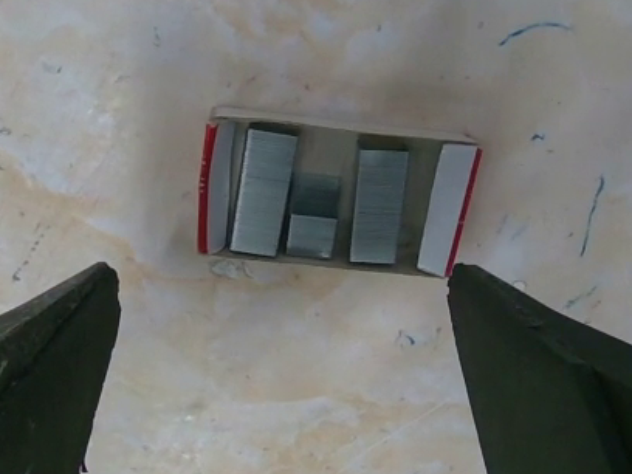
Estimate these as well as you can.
Query: How far to go forward till I'm level with the small red-edged box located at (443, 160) in centimetres? Answer in JSON.
Result: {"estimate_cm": 2.4}
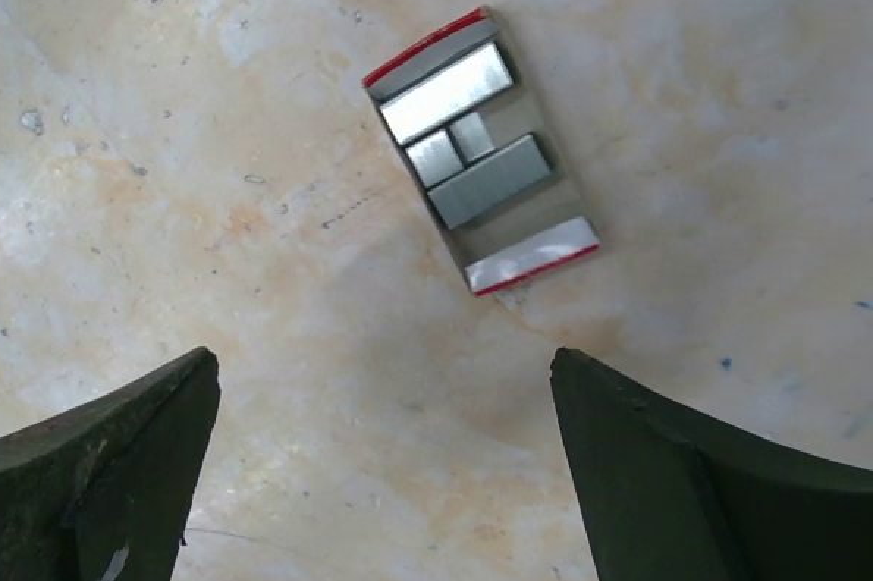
Query: How far to go forward till I'm level with the small red-edged box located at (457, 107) in centimetres? Answer in JSON.
Result: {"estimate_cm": 5.3}
